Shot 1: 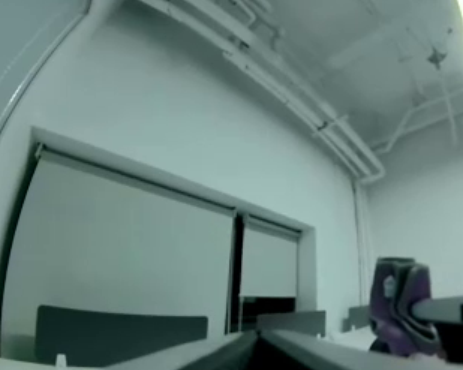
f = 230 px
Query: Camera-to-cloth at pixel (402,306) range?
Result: 0.20 m
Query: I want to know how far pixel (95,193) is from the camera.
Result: 1.15 m
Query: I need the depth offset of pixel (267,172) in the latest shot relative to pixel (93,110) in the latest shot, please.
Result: 0.69 m
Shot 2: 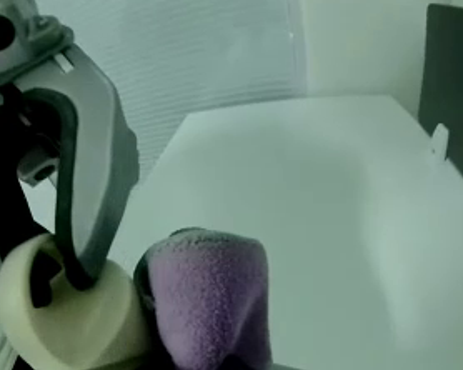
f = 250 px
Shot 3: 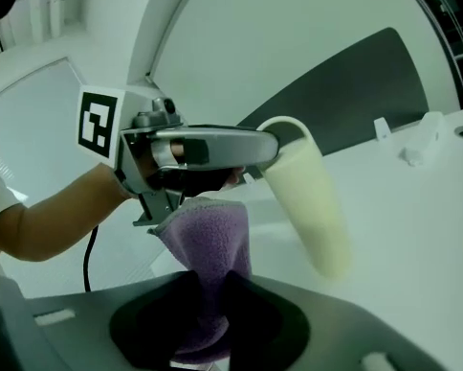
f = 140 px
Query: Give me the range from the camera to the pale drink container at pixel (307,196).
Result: 0.12 m
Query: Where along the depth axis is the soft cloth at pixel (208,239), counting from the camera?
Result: 0.09 m
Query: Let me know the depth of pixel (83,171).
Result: 0.57 m
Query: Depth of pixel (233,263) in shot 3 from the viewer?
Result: 0.09 m
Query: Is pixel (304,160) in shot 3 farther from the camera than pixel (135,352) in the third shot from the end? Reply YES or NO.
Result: NO
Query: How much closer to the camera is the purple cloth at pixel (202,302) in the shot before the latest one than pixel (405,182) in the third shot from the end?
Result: 2.52 m
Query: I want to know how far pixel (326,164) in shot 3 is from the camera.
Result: 0.41 m
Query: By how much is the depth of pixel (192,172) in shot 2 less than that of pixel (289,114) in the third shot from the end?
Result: 1.89 m
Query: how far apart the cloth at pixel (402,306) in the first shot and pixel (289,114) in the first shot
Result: 2.43 m
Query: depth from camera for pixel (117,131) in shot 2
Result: 0.10 m
